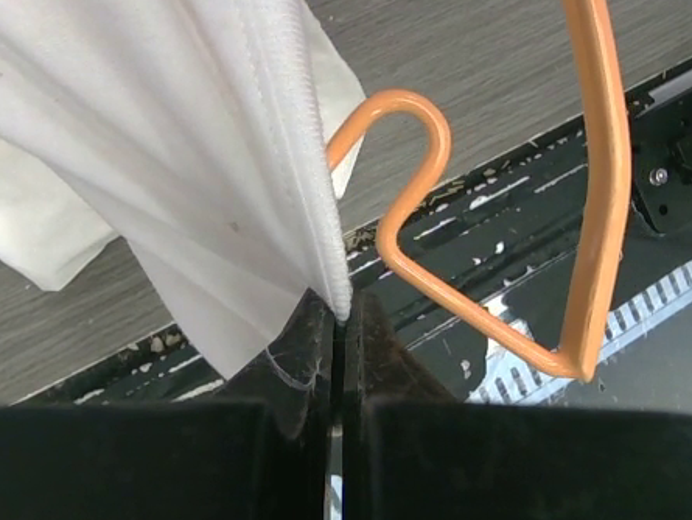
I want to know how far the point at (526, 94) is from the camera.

about 34.9 cm

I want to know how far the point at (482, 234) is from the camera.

about 34.3 cm

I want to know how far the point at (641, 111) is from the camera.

about 36.9 cm

